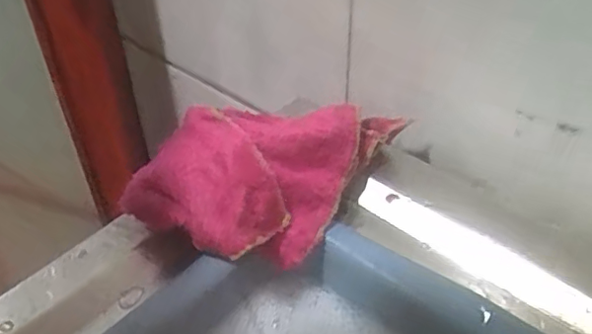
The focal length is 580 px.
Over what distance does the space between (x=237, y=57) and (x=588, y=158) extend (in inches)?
10.84

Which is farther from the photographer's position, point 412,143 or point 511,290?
point 412,143

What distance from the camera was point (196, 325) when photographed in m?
0.321

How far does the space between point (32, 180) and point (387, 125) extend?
1.669ft

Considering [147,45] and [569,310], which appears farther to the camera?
[147,45]

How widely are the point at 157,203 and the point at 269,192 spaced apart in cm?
6.0

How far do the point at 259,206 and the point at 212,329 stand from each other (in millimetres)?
75

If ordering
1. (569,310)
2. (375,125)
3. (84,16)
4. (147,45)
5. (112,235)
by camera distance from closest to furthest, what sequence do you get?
(569,310) → (112,235) → (375,125) → (84,16) → (147,45)

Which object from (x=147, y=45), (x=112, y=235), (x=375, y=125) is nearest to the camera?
(x=112, y=235)

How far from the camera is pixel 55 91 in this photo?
1.928 ft

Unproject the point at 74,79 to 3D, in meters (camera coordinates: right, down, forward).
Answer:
(-0.205, -0.081, 0.543)

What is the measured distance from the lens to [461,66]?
0.332 meters

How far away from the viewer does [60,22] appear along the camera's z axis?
0.500 meters

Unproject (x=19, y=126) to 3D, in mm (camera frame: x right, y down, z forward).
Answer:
(-306, -44, 649)

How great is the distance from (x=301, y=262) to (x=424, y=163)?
0.361 feet

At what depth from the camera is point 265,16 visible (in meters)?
0.433

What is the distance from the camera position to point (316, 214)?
32.6cm

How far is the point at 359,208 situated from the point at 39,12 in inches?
13.50

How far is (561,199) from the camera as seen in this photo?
0.337 meters

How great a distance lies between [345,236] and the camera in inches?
12.91

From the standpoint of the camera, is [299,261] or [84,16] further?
[84,16]

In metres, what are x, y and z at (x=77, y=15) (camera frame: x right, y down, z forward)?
(-0.180, -0.125, 0.485)

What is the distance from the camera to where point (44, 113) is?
61.9cm
